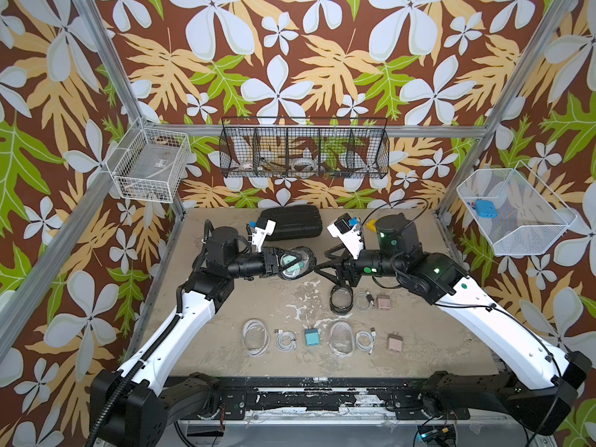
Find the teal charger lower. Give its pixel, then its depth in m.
(312, 336), 0.864 m
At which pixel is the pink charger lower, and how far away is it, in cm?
(395, 341), 85.5 cm
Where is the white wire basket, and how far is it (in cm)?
(151, 165), 87.0 cm
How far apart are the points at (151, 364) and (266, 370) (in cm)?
47.0
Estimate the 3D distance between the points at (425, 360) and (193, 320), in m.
0.713
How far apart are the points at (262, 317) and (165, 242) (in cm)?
55.6
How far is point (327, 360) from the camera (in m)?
0.836
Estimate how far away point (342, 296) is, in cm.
96.0
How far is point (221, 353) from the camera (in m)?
0.850
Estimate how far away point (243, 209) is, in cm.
125.5
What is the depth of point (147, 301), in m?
1.010
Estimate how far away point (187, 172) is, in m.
1.114
